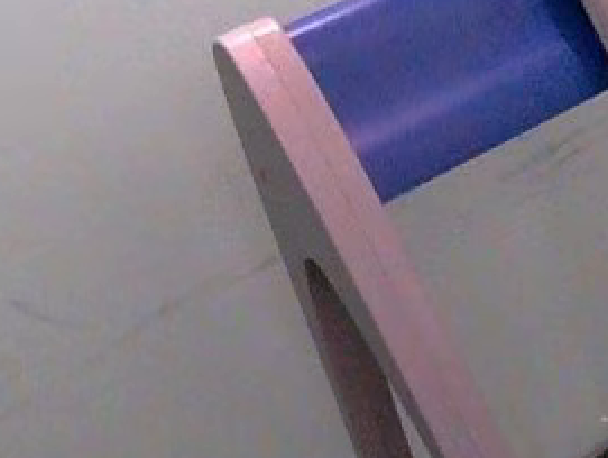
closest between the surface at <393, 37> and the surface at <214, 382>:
the surface at <393, 37>
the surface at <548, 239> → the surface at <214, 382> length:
17.5 cm
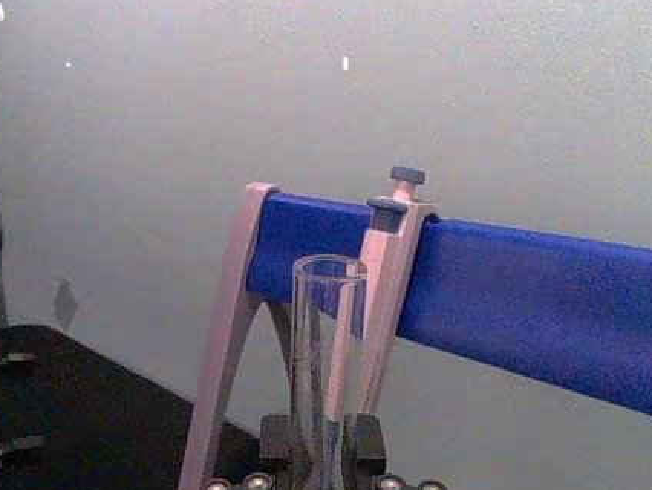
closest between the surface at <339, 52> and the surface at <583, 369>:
the surface at <583, 369>
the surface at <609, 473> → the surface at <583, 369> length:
17.0 cm
